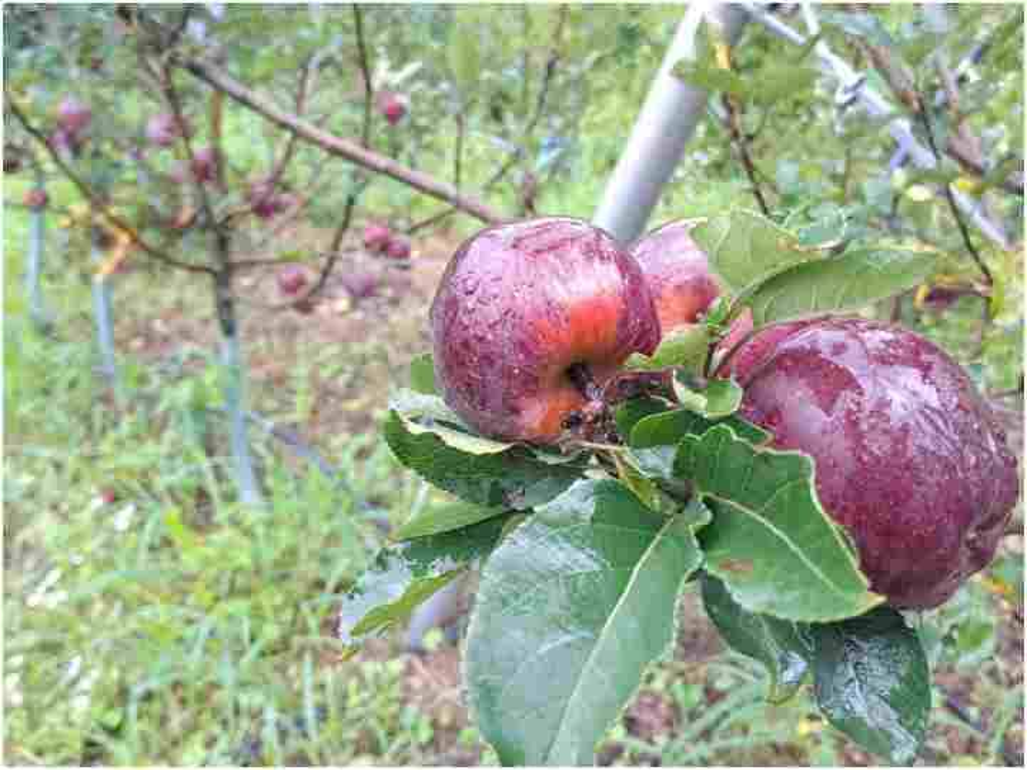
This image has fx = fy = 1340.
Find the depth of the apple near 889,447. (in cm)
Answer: 35.9 cm.
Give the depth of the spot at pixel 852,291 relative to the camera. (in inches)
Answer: 14.7 in.
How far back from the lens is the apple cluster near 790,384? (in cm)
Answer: 37.4 cm.
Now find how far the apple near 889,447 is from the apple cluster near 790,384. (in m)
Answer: 0.032 m.
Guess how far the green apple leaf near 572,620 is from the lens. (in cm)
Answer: 33.4 cm.
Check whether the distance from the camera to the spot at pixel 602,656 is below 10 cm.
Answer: No.
